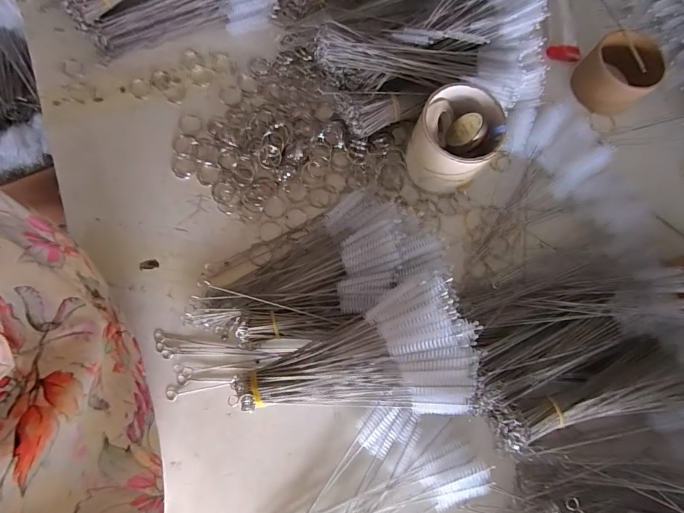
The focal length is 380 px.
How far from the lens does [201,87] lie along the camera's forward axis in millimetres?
438

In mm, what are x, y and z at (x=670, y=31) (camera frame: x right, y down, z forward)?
(396, -271, 469)

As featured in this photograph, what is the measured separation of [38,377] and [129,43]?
1.263ft

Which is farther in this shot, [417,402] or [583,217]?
[583,217]

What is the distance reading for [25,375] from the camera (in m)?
0.204

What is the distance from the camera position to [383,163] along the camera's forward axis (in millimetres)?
428

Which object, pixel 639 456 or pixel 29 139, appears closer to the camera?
pixel 639 456

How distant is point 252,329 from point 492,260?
26.0 cm

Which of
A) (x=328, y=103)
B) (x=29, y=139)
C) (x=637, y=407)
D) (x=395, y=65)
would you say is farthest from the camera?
(x=29, y=139)

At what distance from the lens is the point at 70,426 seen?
0.200 metres

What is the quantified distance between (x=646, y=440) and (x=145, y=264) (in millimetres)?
518

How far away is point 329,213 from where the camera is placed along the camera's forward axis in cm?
40.3

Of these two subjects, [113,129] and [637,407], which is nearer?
[637,407]

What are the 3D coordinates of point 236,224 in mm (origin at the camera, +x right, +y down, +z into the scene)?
(-111, -33, 404)

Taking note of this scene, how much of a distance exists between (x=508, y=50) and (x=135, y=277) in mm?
440

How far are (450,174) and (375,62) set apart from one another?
0.140 metres

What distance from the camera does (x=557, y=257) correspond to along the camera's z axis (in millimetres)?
402

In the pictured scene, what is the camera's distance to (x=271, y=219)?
409 millimetres

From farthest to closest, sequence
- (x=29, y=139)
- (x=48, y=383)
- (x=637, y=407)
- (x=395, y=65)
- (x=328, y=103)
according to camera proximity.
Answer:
(x=29, y=139)
(x=328, y=103)
(x=395, y=65)
(x=637, y=407)
(x=48, y=383)

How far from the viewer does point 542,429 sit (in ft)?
1.113

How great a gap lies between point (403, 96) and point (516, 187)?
159mm

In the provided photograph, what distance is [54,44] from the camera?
0.429 m

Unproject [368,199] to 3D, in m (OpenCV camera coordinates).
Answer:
(0.028, -0.060, 0.402)
